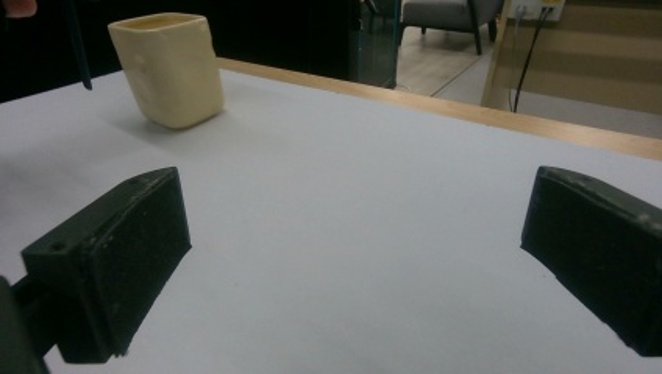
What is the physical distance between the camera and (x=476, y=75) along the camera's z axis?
2604mm

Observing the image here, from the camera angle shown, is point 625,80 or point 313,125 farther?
point 625,80

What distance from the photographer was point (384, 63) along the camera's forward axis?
2.05 meters

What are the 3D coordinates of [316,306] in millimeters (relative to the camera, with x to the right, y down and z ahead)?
(-8, 70, 199)

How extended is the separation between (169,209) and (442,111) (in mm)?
438

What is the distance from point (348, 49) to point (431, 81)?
3.909 feet

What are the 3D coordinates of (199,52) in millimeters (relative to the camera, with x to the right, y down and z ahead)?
(-142, -148, 366)

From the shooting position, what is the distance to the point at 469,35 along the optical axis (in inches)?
144.76

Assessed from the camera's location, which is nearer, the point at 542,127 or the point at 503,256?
the point at 503,256

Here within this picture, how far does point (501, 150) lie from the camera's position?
13.05 inches

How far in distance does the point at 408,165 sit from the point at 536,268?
0.456 ft

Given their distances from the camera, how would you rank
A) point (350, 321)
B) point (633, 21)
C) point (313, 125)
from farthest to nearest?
point (633, 21) > point (313, 125) > point (350, 321)

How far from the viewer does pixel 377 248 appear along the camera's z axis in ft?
0.77

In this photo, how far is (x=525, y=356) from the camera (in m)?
0.17

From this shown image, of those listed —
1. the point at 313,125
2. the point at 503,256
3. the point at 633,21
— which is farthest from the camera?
the point at 633,21

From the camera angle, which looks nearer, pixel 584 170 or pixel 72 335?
pixel 72 335

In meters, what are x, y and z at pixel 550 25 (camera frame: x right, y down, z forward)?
(0.798, -0.589, 1.215)

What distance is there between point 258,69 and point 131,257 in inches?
25.15

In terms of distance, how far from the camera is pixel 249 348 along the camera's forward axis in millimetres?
180

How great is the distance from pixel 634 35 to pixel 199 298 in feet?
4.93

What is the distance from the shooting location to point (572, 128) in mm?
403

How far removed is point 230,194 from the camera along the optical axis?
293 millimetres

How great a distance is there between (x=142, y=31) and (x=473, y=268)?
1.172ft
